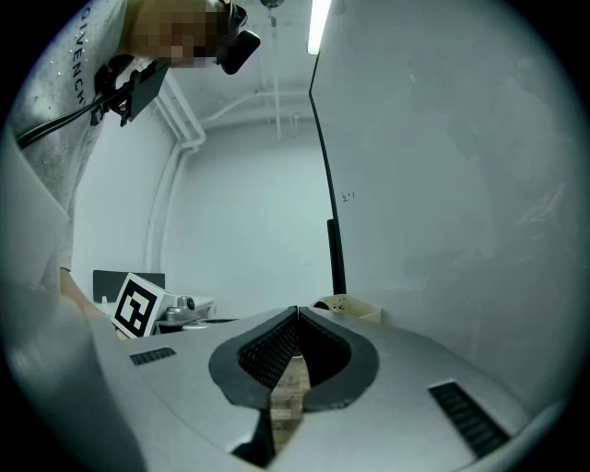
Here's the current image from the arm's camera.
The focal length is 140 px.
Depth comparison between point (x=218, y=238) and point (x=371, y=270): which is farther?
Farther: point (x=218, y=238)
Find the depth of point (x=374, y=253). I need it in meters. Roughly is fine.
Close to 0.2 meters.
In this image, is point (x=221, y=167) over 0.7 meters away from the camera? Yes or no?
yes
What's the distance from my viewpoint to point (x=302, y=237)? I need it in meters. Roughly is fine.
It's about 1.6 meters away.
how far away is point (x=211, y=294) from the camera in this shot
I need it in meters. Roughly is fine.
The depth is 1.4 meters.
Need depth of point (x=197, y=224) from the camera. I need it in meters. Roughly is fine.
About 1.5 meters from the camera.
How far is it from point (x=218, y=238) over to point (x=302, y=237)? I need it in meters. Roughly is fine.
Best guess: 1.0 meters.
